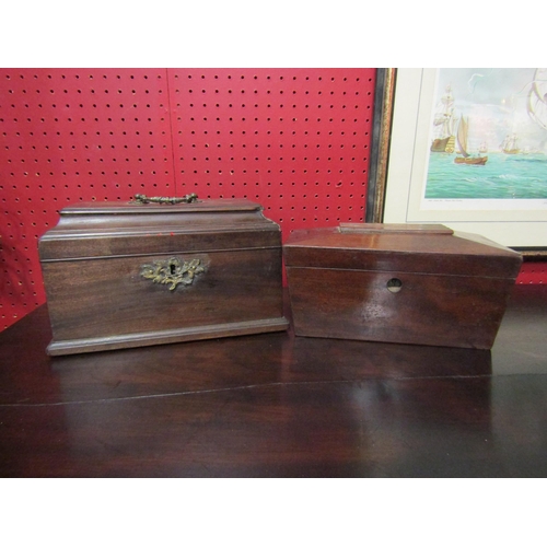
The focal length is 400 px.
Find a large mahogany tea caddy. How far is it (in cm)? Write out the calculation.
Position in the image: (160, 272)
Edge pixels: (44, 281), (280, 264)
Span in pixels = √((280 − 44)² + (281 − 264)²) = 237 px
Real span ≈ 25.5 cm
Distance from the camera = focal length × real span ÷ span in pixels = 400 × 25.5 ÷ 237 = 43.0 cm
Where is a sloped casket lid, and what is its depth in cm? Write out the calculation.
Position in the image: (158, 228)
Edge pixels: (42, 236), (276, 223)
Span in pixels = √((276 − 42)² + (236 − 223)²) = 234 px
Real span ≈ 25.0 cm
Distance from the camera = focal length × real span ÷ span in pixels = 400 × 25.0 ÷ 234 = 42.7 cm
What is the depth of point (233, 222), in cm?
44.7
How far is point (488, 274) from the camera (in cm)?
40.2
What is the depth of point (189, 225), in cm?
43.7
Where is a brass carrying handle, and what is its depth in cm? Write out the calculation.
Position in the image: (165, 200)
Edge pixels: (135, 199), (197, 199)
Span in pixels = 197 − 135 = 62 px
Real span ≈ 7.4 cm
Distance from the camera = focal length × real span ÷ span in pixels = 400 × 7.4 ÷ 62 = 47.7 cm
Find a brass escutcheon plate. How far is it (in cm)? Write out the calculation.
Position in the image: (172, 271)
Edge pixels: (140, 274), (204, 269)
Span in pixels = √((204 − 140)² + (274 − 269)²) = 64 px
Real span ≈ 6.8 cm
Distance from the camera = focal length × real span ÷ span in pixels = 400 × 6.8 ÷ 64 = 42.5 cm
